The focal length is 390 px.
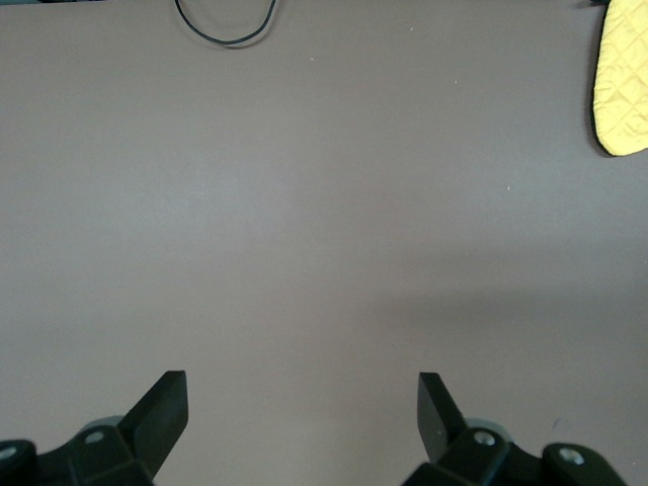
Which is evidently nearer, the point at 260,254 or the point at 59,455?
the point at 59,455

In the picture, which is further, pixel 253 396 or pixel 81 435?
pixel 253 396

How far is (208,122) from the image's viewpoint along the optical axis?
1.967ft

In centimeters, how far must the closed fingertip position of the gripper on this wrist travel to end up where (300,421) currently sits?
50.7

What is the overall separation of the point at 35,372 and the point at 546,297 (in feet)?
2.684

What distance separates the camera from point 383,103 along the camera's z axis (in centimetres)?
59.3

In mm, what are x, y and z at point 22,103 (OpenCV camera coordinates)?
(-471, -222, 603)

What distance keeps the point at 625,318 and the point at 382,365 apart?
1.260 ft

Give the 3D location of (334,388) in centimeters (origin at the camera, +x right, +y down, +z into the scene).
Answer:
(1.2, 22.2, 61.8)

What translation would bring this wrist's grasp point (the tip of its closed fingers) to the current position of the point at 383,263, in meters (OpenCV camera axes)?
(0.097, -0.037, 0.441)

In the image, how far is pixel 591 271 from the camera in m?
0.601

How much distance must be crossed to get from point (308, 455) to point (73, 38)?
29.33 inches

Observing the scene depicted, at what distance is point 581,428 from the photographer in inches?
24.20

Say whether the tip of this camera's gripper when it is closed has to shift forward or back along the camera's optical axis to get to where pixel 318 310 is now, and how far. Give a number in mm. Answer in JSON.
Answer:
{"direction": "forward", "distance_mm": 447}

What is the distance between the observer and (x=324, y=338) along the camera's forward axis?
613mm

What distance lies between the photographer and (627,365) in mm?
608

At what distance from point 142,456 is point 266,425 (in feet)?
1.818

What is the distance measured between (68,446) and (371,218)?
1.728ft

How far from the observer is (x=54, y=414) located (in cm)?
62.9

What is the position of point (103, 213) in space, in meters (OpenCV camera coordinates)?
(-0.349, -0.054, 0.610)

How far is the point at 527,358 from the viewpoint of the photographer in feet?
2.001

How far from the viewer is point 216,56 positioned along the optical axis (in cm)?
59.4

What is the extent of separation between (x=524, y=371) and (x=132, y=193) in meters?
0.673

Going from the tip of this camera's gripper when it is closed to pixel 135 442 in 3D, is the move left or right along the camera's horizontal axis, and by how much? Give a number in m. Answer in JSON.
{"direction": "left", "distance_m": 0.046}

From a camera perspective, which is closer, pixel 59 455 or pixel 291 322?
pixel 59 455
